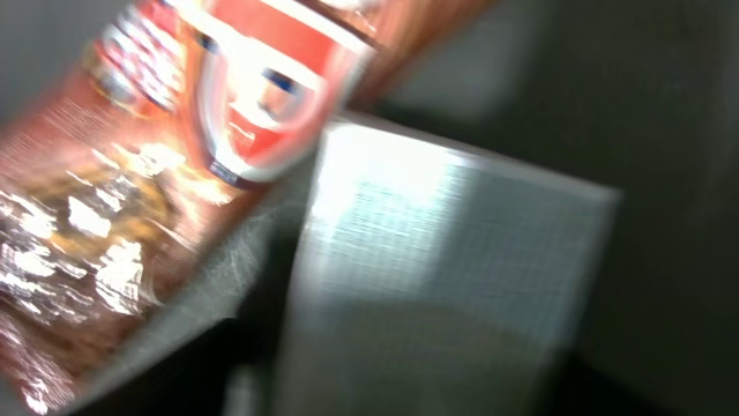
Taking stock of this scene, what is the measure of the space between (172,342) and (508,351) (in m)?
0.082

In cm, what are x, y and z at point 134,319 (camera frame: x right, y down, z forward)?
(-6.1, 2.9, 9.6)

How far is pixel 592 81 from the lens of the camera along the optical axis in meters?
0.084

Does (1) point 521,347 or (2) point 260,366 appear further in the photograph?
(2) point 260,366

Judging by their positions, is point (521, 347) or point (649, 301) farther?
point (649, 301)

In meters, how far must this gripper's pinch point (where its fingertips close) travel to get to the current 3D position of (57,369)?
0.083

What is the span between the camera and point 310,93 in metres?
0.085

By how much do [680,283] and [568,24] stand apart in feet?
0.222

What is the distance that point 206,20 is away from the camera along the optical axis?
83mm

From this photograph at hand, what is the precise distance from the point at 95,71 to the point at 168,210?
0.036 m

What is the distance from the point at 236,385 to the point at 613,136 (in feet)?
0.358

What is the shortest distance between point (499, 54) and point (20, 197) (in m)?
0.119

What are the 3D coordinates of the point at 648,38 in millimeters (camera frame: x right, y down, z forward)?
(62, -38, 83)

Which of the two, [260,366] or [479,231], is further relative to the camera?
[260,366]

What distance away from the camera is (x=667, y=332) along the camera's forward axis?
0.092 meters

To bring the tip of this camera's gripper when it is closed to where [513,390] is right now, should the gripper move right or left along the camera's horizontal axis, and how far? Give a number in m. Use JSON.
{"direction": "right", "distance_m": 0.029}

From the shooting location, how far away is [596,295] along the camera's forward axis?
92mm

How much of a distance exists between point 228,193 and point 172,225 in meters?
0.016

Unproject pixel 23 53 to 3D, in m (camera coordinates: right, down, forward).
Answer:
(-0.079, -0.035, 0.085)

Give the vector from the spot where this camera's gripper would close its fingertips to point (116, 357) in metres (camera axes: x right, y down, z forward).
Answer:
(-0.067, 0.006, 0.003)

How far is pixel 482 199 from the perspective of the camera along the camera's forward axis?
6.6cm

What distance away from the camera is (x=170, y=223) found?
0.299 feet

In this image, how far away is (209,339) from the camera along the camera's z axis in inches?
3.18

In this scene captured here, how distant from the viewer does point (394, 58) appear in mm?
84
